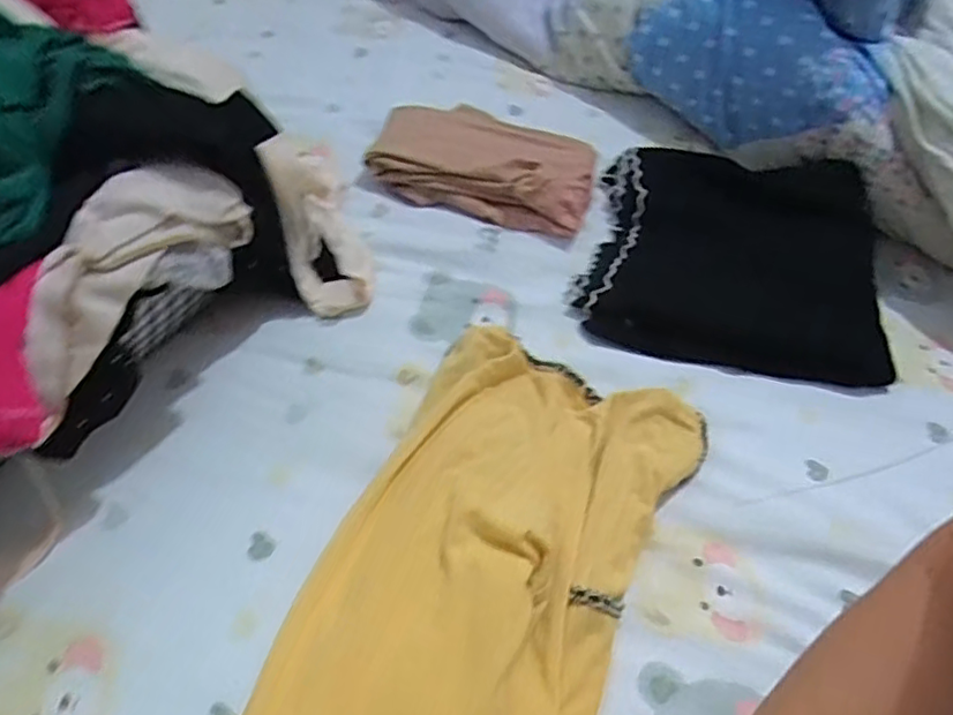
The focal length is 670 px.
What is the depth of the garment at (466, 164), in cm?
74.5
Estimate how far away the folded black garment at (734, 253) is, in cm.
67.2
